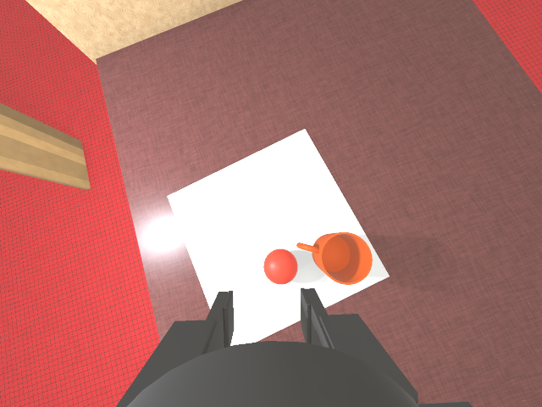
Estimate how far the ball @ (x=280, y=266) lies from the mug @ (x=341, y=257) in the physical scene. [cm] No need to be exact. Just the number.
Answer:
14
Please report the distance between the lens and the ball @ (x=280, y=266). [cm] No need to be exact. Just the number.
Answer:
36
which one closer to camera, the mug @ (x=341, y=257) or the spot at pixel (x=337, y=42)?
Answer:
mug @ (x=341, y=257)
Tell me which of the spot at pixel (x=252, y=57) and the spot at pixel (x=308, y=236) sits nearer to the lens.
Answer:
spot at pixel (x=308, y=236)
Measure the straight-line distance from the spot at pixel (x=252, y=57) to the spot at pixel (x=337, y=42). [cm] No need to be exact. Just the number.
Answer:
22
